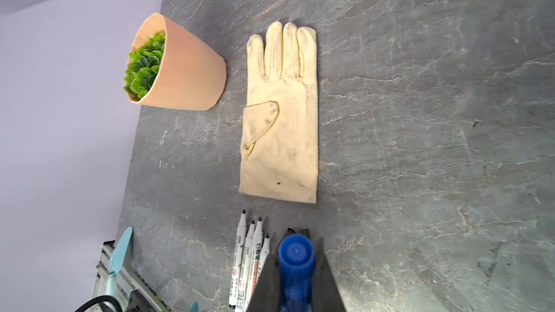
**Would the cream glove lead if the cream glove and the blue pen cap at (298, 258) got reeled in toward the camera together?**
No.

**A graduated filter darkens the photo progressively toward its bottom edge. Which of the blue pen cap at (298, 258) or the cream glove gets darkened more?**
The blue pen cap.

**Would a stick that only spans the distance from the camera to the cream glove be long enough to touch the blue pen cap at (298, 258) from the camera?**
Yes.

